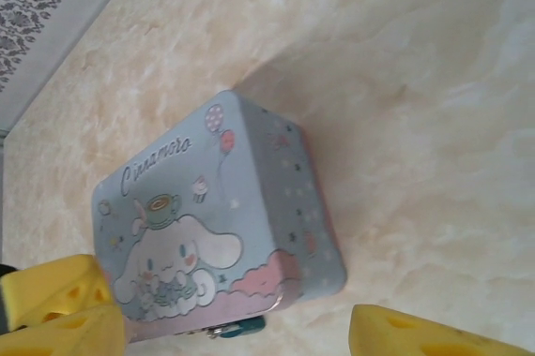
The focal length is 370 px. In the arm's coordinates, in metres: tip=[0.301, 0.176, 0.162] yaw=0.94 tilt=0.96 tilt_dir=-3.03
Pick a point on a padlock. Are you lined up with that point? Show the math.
Padlock: at (240, 328)
Going straight down, the gripper lands at: (425, 287)
Offset right in the image ~ -0.113 m
Offset up in the image ~ -0.030 m
Image right, in the arm's axes = (cos(yaw), sin(yaw)) = (cos(0.94), sin(0.94)) = (0.590, 0.808)
Image up, in the arm's axes = (-sin(yaw), cos(yaw)) = (-0.808, 0.590)
Move = offset right * image right + offset up * image up = -0.113 * (0.590, 0.808) + (-0.030) * (-0.808, 0.590) = (-0.042, -0.109) m
New position = tip + move = (0.301, 0.176) + (-0.042, -0.109) = (0.259, 0.067) m
Length of the move = sqrt((-0.042)**2 + (-0.109)**2) = 0.117 m
Lined up (within 0.02 m)? 0.117 >= 0.02, so no
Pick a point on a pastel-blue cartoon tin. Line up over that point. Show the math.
Pastel-blue cartoon tin: at (216, 227)
Going straight down, the gripper lands at: (425, 287)
Offset right in the image ~ -0.086 m
Offset up in the image ~ 0.034 m
Image right, in the arm's axes = (cos(yaw), sin(yaw)) = (cos(0.94), sin(0.94)) = (0.590, 0.808)
Image up, in the arm's axes = (-sin(yaw), cos(yaw)) = (-0.808, 0.590)
Move = offset right * image right + offset up * image up = -0.086 * (0.590, 0.808) + 0.034 * (-0.808, 0.590) = (-0.078, -0.049) m
New position = tip + move = (0.301, 0.176) + (-0.078, -0.049) = (0.223, 0.127) m
Length of the move = sqrt((-0.078)**2 + (-0.049)**2) = 0.092 m
Lined up already (within 0.02 m)? 0.092 >= 0.02, so no
